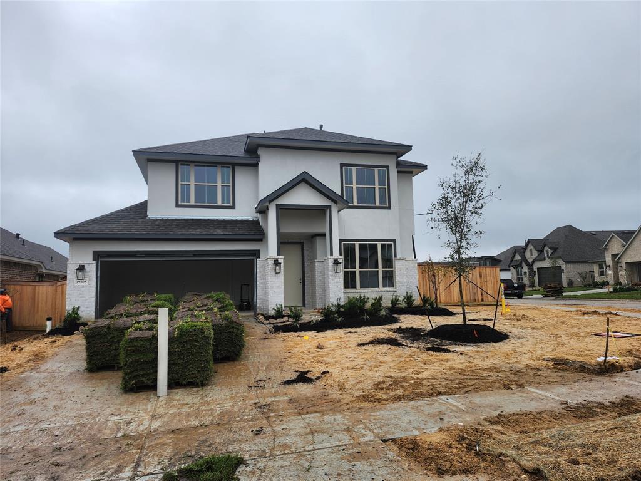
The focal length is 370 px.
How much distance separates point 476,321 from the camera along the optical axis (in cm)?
1194

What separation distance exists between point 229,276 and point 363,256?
7183mm

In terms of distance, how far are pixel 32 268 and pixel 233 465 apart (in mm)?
24141

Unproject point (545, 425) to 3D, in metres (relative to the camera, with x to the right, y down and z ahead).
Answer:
(2.45, 2.02, 3.99)

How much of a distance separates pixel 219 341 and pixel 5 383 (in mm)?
3740

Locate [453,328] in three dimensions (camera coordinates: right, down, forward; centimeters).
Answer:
(345, 228, 948)

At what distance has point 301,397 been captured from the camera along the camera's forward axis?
524 centimetres

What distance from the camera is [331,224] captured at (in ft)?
47.2

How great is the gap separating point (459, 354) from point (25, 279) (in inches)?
907

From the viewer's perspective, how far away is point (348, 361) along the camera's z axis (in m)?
7.19

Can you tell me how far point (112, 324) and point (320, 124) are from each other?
14.6 m

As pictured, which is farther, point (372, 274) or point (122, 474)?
point (372, 274)

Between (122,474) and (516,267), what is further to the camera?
(516,267)

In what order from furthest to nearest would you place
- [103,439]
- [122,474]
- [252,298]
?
[252,298] > [103,439] > [122,474]

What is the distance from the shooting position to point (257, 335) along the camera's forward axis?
411 inches

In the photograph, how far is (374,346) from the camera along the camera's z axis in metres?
8.39

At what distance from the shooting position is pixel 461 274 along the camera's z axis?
33.7 feet

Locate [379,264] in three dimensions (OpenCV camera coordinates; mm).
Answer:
(2519, 1037, 15750)

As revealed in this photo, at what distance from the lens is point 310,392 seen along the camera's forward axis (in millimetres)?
5453

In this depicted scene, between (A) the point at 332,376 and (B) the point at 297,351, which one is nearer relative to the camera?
(A) the point at 332,376

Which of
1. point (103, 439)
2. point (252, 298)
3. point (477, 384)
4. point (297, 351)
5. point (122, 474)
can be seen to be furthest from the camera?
point (252, 298)

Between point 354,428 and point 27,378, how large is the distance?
21.2 feet

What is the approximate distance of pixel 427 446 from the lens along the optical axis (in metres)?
3.55
